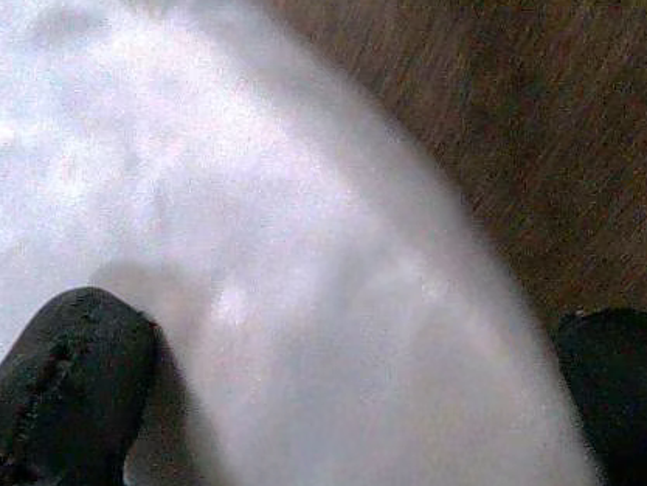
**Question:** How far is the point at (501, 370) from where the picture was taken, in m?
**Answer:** 0.079 metres

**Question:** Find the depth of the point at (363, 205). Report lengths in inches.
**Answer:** 3.6 inches

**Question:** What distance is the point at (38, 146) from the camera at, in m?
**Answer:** 0.125 metres

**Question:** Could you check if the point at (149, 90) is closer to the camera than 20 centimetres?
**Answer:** yes

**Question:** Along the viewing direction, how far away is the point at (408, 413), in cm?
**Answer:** 8.1 centimetres

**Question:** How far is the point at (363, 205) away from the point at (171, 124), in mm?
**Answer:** 38 millimetres

